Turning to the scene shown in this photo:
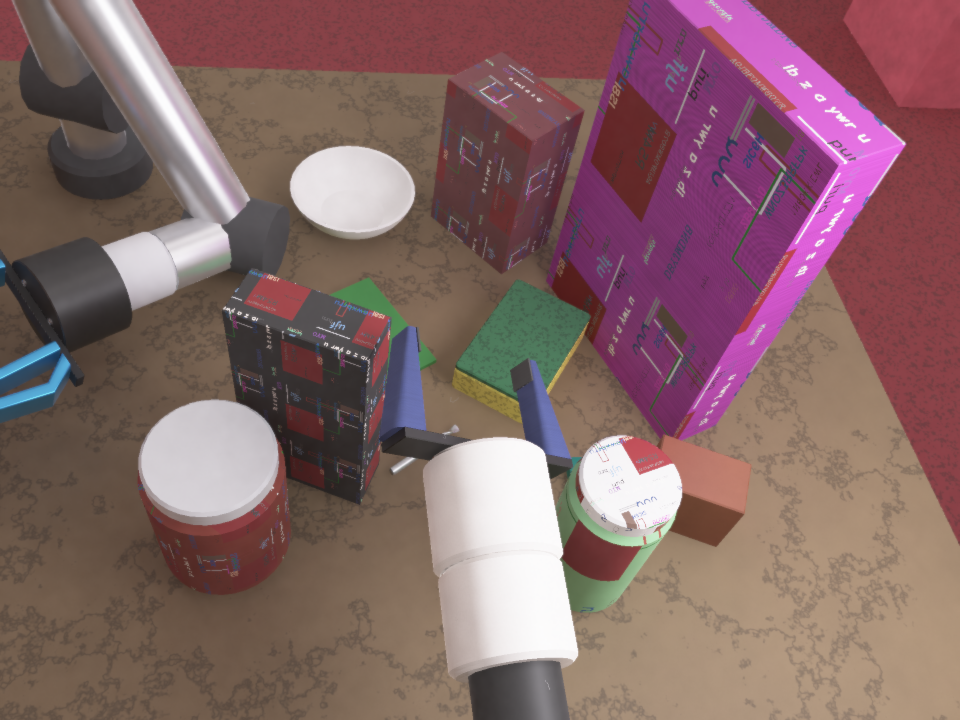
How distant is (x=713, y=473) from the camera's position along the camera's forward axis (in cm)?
63.2

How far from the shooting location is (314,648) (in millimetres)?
578

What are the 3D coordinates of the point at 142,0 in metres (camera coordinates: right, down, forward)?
(-0.957, -1.019, 2.458)

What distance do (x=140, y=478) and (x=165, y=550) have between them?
2.77 inches

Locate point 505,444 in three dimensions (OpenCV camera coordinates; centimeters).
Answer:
(1.3, 4.5, 45.8)

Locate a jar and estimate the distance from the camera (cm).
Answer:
[216, 495], 50.3 cm

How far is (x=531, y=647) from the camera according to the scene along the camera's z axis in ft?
1.34

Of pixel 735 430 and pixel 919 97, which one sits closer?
pixel 735 430

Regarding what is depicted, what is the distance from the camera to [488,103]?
69.1 centimetres

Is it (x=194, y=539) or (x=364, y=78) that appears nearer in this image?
(x=194, y=539)

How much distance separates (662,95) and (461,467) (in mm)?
293

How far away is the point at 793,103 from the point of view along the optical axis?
0.49 meters

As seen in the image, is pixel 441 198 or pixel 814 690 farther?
pixel 441 198

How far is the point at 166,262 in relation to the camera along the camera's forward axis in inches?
25.84

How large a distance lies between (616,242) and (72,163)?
477 mm

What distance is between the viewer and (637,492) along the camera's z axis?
1.707 ft

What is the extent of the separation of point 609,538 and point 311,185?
460 millimetres

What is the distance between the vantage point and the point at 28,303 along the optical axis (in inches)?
24.07
